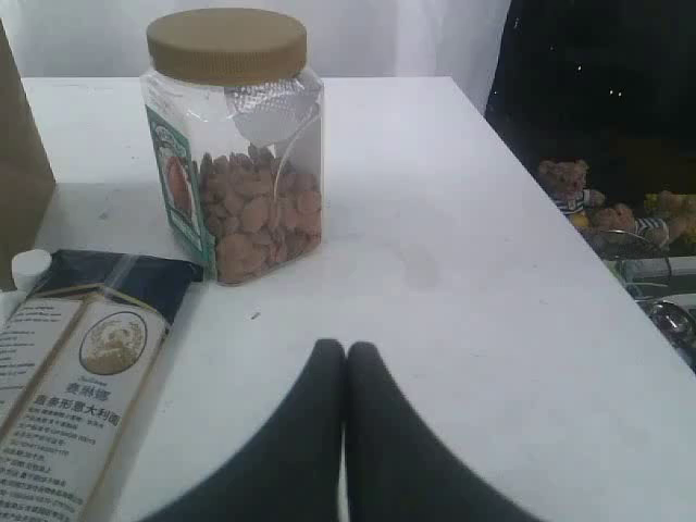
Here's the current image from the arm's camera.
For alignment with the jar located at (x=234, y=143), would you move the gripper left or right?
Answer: left
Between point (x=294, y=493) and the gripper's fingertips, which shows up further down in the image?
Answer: point (x=294, y=493)
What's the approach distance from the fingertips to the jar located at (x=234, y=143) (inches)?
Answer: 8.2
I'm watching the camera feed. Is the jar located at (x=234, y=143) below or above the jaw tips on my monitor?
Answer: above
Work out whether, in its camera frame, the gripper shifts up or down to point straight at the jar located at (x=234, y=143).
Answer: up
